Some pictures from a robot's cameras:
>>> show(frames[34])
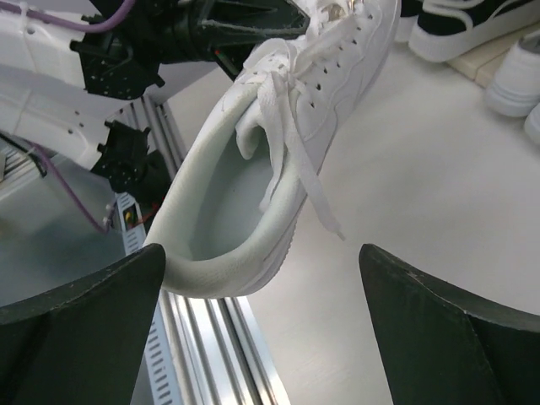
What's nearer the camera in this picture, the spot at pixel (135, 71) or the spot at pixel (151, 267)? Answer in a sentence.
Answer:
The spot at pixel (151, 267) is nearer.
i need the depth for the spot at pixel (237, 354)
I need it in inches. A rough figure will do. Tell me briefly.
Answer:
Estimated at 17 inches.
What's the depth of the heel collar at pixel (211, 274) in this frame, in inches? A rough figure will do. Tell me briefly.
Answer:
Estimated at 6 inches.
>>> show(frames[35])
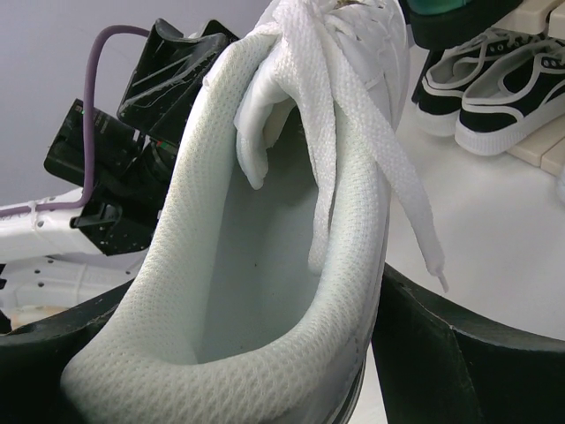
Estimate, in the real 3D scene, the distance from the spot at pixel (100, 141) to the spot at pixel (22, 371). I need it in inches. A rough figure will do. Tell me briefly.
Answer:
Close to 11 inches.
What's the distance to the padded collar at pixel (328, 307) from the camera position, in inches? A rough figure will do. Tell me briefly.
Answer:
Estimated at 4 inches.
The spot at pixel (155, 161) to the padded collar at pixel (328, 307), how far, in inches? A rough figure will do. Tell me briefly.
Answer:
Just about 10 inches.
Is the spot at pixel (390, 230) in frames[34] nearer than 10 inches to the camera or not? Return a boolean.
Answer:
false
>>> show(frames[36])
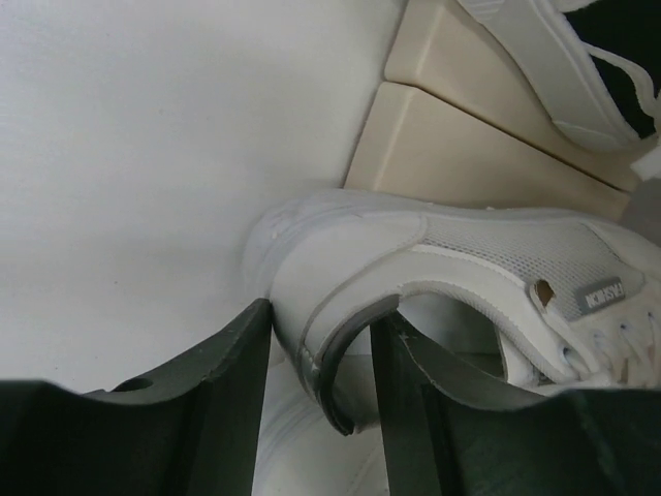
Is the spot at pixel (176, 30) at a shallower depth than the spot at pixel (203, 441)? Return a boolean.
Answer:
false
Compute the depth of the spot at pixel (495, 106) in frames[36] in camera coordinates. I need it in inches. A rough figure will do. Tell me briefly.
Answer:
8 inches from the camera.
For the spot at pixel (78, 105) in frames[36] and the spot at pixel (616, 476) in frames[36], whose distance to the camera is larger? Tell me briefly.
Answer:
the spot at pixel (78, 105) in frames[36]
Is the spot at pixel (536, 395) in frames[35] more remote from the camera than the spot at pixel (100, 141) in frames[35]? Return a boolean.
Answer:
false
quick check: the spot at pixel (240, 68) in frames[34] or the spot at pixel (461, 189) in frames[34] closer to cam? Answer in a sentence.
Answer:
That would be the spot at pixel (240, 68) in frames[34].
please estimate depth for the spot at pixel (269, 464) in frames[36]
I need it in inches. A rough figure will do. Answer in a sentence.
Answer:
It's about 6 inches away.
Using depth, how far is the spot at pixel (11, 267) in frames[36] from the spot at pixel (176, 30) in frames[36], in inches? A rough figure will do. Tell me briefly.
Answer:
Looks like 4 inches.
